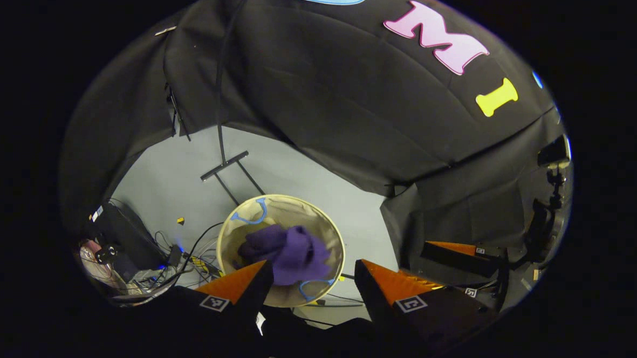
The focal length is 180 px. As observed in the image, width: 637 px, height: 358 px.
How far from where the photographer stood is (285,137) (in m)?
0.919

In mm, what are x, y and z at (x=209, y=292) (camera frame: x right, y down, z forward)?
(-66, 77, 66)

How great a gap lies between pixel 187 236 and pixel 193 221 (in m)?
0.110

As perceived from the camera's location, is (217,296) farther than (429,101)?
No

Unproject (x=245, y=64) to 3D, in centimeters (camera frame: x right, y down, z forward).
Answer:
(-30.3, -55.6, 53.1)

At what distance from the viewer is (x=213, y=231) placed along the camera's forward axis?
736mm

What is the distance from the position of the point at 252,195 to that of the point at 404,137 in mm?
800

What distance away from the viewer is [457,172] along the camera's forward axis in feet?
2.090

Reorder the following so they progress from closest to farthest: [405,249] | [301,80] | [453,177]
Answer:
1. [301,80]
2. [453,177]
3. [405,249]

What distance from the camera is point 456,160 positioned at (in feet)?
2.014

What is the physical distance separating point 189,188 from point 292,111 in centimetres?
74.7

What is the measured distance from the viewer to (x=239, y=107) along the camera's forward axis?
762mm

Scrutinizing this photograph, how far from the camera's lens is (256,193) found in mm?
868

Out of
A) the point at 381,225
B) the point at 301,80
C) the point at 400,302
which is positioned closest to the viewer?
the point at 400,302

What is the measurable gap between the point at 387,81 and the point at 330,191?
692 millimetres

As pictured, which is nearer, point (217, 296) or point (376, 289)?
point (217, 296)

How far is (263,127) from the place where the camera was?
0.872 metres

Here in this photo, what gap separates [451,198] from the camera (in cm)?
63.7

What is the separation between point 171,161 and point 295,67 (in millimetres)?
958

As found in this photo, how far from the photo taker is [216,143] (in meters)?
0.921

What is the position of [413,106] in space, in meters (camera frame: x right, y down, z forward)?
(0.351, -0.305, 0.513)

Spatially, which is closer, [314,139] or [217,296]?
[217,296]

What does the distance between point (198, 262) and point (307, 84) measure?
1.053 metres
